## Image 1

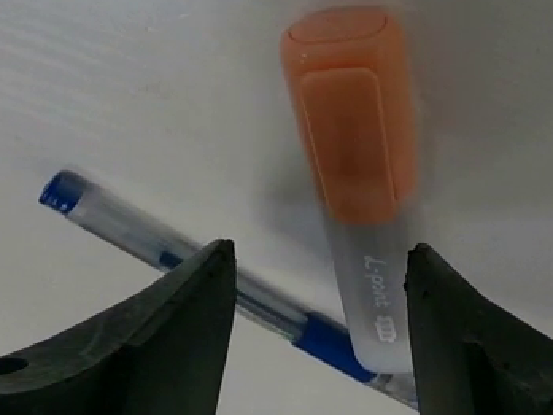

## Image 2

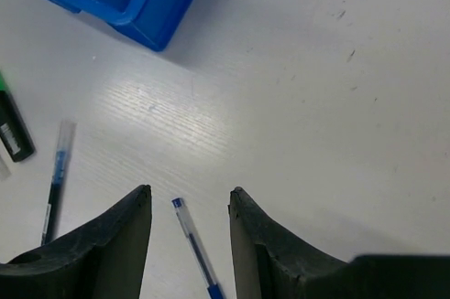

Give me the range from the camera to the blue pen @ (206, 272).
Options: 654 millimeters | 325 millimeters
325 millimeters
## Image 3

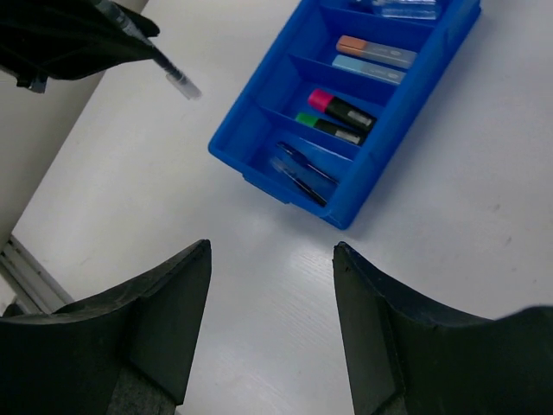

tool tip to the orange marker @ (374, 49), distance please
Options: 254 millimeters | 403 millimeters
403 millimeters
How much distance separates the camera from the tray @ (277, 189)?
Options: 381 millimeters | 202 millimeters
381 millimeters
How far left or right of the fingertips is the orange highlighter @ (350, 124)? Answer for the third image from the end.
right 7 millimeters
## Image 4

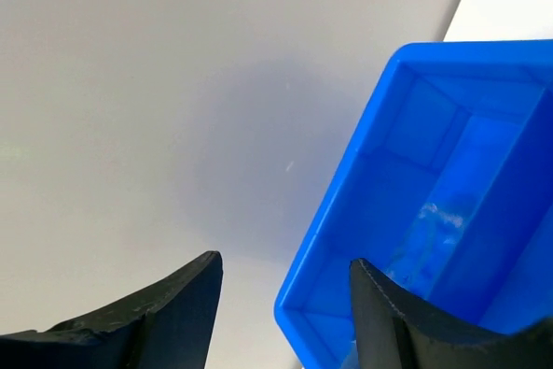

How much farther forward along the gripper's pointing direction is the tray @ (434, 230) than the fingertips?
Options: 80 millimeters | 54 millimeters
80 millimeters
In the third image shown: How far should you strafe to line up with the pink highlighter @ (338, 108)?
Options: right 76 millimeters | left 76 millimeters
right 76 millimeters
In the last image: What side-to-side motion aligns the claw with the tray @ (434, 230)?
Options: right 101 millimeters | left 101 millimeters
right 101 millimeters
